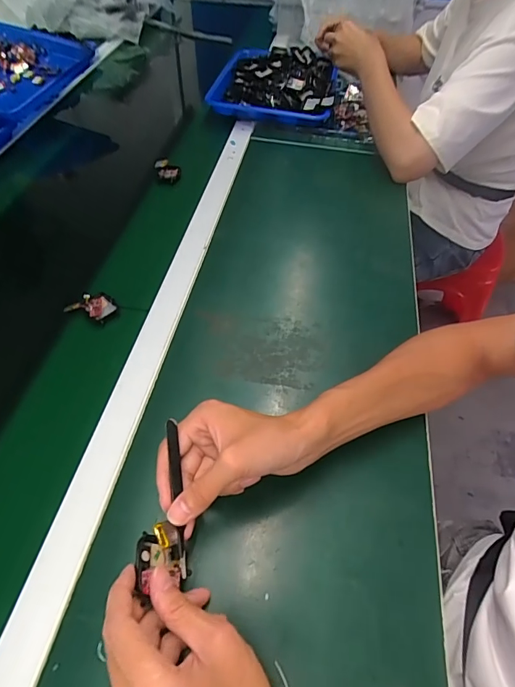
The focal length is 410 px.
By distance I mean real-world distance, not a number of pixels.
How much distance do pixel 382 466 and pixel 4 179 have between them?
0.915 metres

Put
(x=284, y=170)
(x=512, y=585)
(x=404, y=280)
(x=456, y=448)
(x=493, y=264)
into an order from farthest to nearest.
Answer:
(x=456, y=448), (x=493, y=264), (x=284, y=170), (x=404, y=280), (x=512, y=585)

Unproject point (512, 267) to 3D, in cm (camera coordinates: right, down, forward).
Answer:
(94.0, -28.2, 150.3)

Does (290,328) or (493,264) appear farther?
(493,264)

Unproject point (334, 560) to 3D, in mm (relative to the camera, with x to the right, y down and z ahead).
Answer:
(67, 188, 353)

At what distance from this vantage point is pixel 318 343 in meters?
0.497

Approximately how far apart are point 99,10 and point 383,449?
126.7cm

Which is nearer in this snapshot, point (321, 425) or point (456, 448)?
point (321, 425)

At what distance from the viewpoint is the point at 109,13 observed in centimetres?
104.6

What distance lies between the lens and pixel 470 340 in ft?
1.371

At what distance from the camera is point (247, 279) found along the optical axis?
0.559 metres

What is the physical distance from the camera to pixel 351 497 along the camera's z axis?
38.3 centimetres

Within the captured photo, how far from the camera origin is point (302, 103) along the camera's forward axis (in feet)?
2.636

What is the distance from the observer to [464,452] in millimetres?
1156

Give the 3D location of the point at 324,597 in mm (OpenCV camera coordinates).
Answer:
(55, 209, 336)

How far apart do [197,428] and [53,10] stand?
125.2 cm

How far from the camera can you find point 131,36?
3.583ft

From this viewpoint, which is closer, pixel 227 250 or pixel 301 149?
pixel 227 250

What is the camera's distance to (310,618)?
0.327 metres

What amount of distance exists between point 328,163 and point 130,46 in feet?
2.548

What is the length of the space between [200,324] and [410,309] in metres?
0.279

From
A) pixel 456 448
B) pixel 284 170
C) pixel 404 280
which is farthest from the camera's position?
pixel 456 448

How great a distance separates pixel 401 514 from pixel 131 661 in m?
0.248
